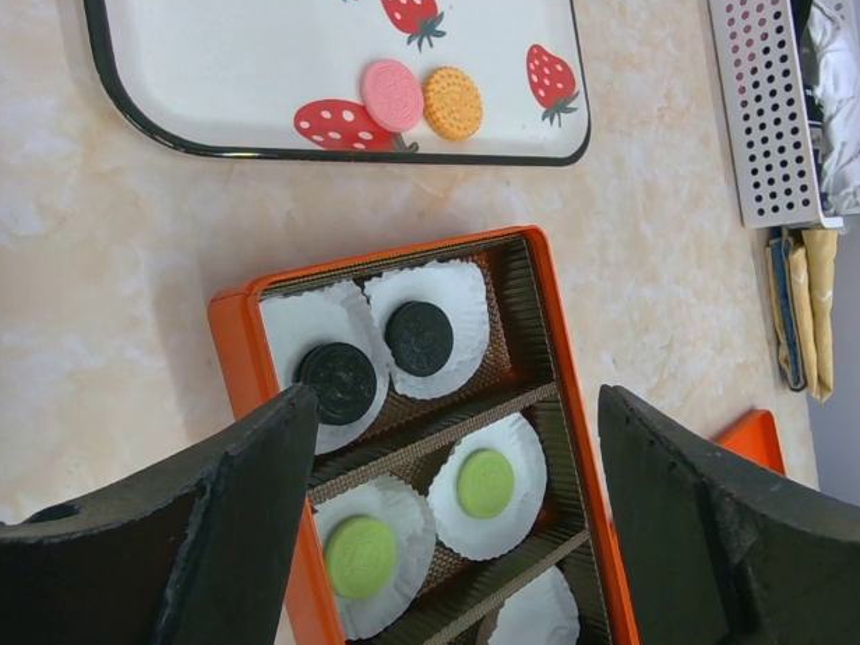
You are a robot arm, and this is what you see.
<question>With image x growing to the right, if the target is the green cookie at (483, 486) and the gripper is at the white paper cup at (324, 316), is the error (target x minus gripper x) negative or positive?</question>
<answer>positive</answer>
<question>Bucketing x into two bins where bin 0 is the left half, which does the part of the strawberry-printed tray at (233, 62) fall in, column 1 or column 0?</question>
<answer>column 0</answer>
